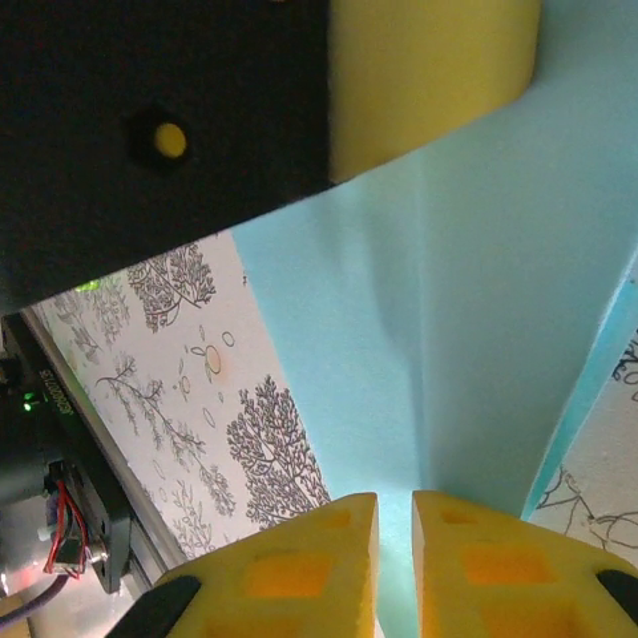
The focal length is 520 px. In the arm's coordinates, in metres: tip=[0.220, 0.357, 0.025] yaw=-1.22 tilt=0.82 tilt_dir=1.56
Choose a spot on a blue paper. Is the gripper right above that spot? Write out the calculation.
Blue paper: at (433, 293)
Going straight down, the gripper lands at: (439, 491)
Gap right in the picture ≈ 0.001 m
Gap up in the picture ≈ 0.040 m
Picture right, in the arm's axes = (cos(yaw), sin(yaw)) = (cos(-1.22), sin(-1.22)) = (0.344, -0.939)
Picture up, in the arm's axes = (-sin(yaw), cos(yaw)) = (0.939, 0.344)
Move = gap right * picture right + gap up * picture up = 0.001 * (0.344, -0.939) + 0.040 * (0.939, 0.344) = (0.038, 0.013) m
Goal = tip + move = (0.220, 0.357) + (0.038, 0.013) = (0.258, 0.370) m
Distance to move = sqrt(0.038^2 + 0.013^2) = 0.040 m
Lined up (within 0.02 m)? 0.040 >= 0.02, so no
